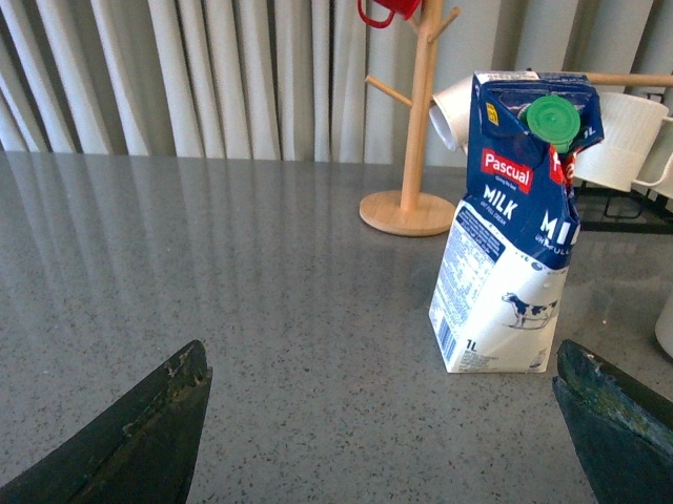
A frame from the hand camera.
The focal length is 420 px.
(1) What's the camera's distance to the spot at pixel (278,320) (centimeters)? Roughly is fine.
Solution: ~35 cm.
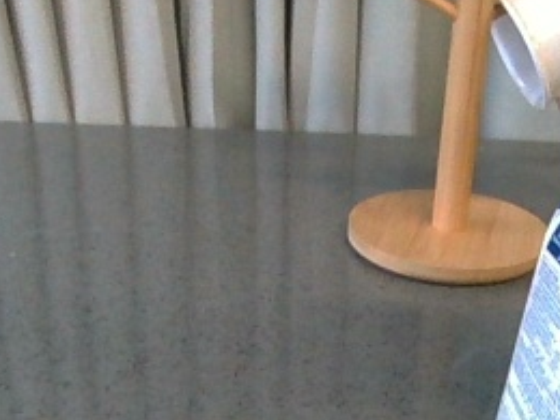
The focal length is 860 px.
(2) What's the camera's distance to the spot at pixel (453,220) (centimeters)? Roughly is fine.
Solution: ~54 cm.
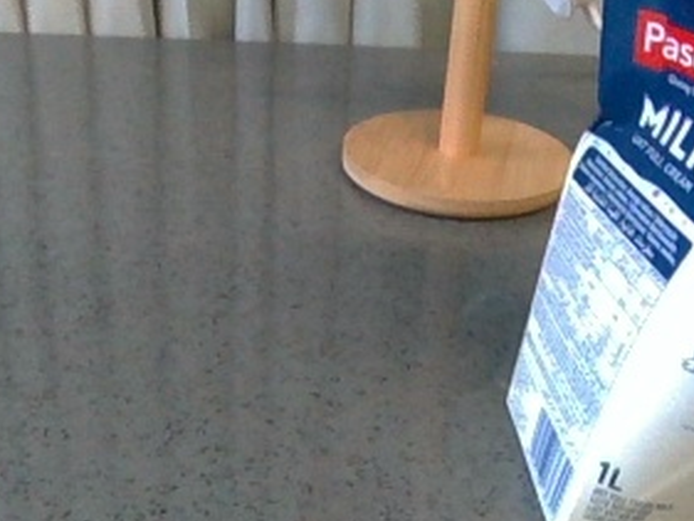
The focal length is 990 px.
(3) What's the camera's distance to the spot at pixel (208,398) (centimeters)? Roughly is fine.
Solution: ~36 cm.
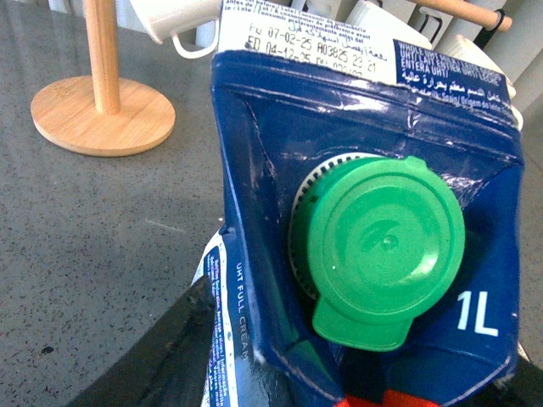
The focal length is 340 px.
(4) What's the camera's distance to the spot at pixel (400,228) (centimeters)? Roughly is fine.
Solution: ~7 cm.
